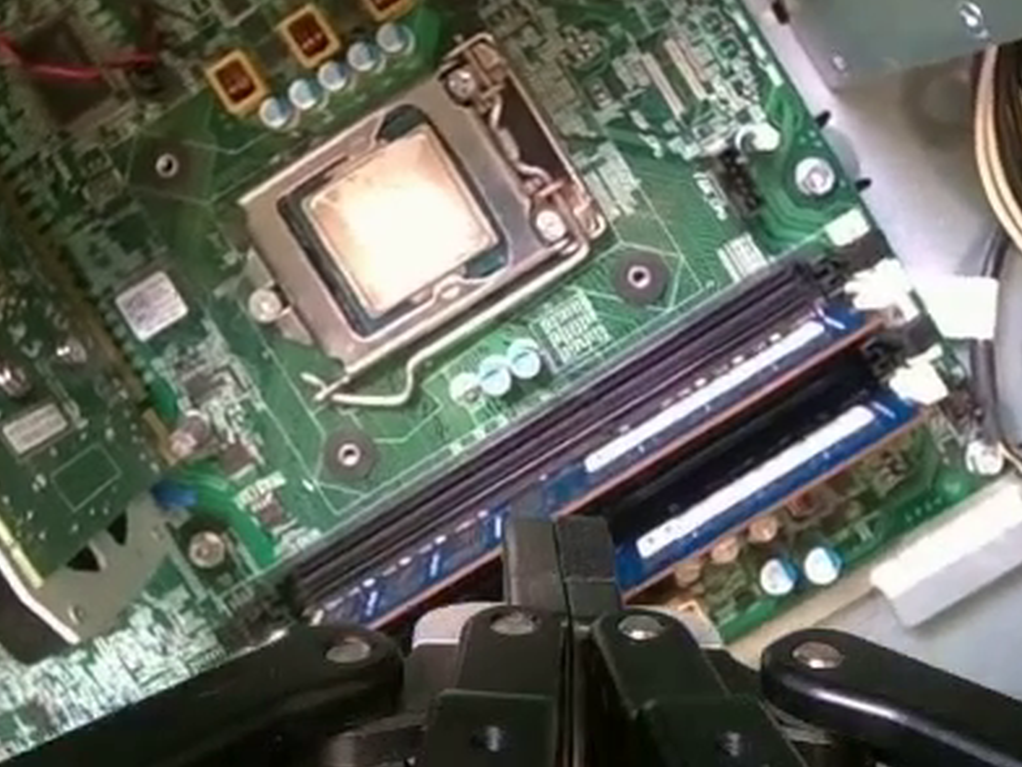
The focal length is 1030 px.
What's the distance to the motherboard at 332,189 from the camera position? roughly 22.1 cm
With the gripper opened to 3 cm, will the CPU socket at 421,223 fit between the fingers? Yes or no? no
What is the maximum extent of the CPU socket at 421,223? roughly 7.2 cm
Find the depth of the CPU socket at 421,223. roughly 22.1 cm
